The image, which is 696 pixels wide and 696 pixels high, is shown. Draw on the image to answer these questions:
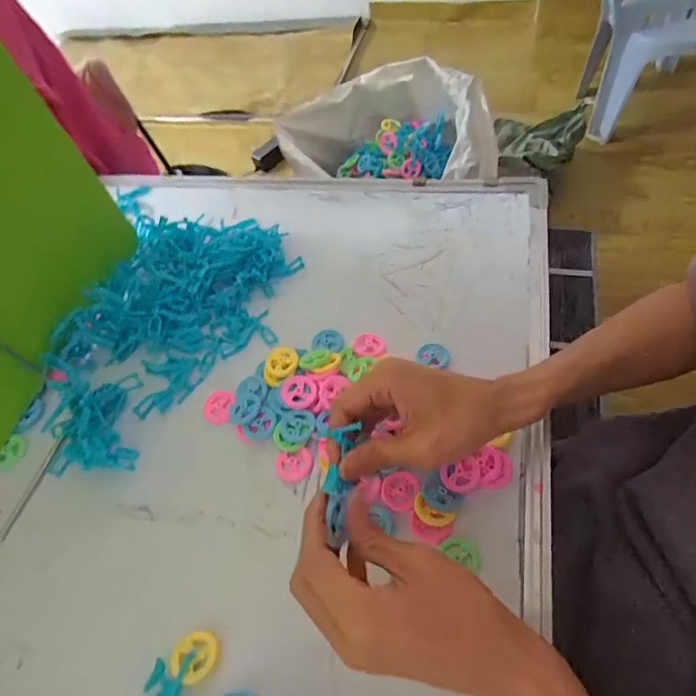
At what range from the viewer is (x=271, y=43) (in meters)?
1.80

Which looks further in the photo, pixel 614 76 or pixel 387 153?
pixel 614 76

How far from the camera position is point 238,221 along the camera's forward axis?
567mm

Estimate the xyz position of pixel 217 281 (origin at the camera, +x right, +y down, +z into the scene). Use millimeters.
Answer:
(-133, -68, 484)

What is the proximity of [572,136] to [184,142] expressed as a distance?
1219 mm

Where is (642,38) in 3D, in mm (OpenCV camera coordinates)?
(701, -736, 1070)

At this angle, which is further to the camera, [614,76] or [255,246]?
[614,76]

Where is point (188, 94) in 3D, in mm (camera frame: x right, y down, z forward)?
(-644, -1028, 1916)

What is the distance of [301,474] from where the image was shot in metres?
0.38

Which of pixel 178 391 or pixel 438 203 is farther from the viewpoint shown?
pixel 438 203

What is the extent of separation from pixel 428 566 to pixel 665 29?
1.36m

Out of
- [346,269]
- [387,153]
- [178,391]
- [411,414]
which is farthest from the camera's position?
[387,153]

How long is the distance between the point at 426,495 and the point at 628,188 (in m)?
1.19

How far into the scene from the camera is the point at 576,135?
112.6 cm

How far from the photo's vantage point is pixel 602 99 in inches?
46.32

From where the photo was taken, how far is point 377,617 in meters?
0.22

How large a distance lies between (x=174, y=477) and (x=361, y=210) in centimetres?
34.5

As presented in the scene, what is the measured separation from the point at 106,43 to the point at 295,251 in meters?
1.88

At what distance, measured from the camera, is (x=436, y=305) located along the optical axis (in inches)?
17.63

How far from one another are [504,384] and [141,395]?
0.33 meters

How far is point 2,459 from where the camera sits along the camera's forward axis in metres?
0.43

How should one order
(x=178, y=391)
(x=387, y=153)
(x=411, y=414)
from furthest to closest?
1. (x=387, y=153)
2. (x=178, y=391)
3. (x=411, y=414)

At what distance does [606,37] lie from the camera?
1.25m
